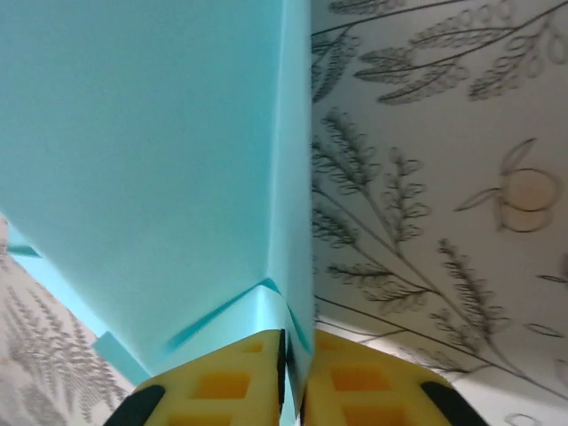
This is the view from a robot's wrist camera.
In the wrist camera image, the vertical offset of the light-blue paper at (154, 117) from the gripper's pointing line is 6 cm up.
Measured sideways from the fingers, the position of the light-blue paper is 3 cm to the left.
